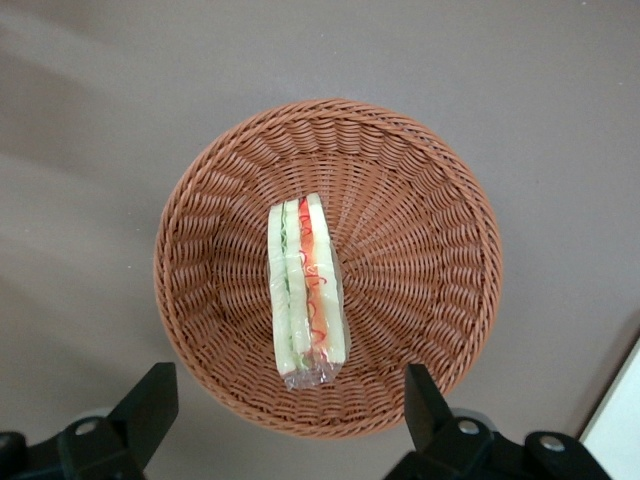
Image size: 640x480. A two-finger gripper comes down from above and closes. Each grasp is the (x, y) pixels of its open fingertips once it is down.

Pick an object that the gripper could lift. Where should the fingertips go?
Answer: [[257, 309], [358, 301]]

